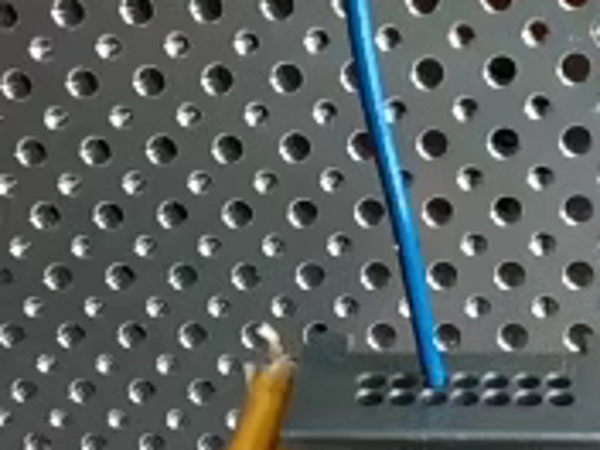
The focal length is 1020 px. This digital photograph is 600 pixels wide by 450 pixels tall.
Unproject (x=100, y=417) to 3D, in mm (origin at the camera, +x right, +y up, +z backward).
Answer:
(-65, -64, -350)

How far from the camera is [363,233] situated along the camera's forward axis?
0.303 m

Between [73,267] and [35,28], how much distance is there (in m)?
0.073

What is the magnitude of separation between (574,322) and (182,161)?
0.410ft

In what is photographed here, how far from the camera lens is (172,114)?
12.03 inches

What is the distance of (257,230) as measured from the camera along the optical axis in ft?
1.022

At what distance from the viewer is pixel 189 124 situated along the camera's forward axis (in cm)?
30.7

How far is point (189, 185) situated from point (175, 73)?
0.110 ft

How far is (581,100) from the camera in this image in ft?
0.896

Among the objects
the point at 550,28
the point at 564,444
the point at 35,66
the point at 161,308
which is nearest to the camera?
the point at 564,444

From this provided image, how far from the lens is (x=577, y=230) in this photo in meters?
0.286

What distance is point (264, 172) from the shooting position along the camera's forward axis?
0.306m

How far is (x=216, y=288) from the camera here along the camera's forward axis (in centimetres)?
32.2

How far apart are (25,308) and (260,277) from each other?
0.259 feet

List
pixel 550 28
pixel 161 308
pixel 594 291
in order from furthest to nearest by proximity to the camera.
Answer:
1. pixel 161 308
2. pixel 594 291
3. pixel 550 28

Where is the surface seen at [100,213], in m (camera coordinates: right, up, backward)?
(-0.060, 0.003, -0.325)

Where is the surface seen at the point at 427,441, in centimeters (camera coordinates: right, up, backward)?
(1.3, -2.3, -10.7)

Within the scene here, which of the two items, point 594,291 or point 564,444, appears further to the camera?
point 594,291

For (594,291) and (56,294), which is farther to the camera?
(56,294)

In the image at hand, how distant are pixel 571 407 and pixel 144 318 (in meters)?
0.237

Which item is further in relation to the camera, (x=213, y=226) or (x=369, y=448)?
(x=213, y=226)

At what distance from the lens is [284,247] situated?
1.034 ft
